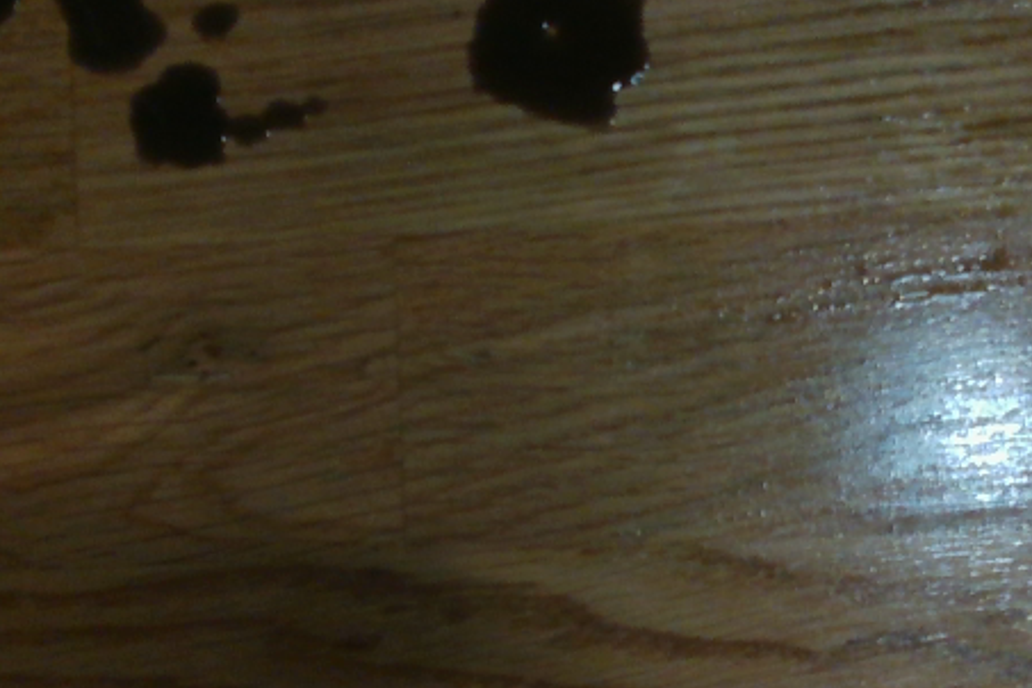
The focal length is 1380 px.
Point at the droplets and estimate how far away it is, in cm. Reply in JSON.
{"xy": [554, 37], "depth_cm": 22.5}
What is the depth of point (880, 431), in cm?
22.1
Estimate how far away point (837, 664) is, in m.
0.219
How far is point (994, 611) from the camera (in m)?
0.220
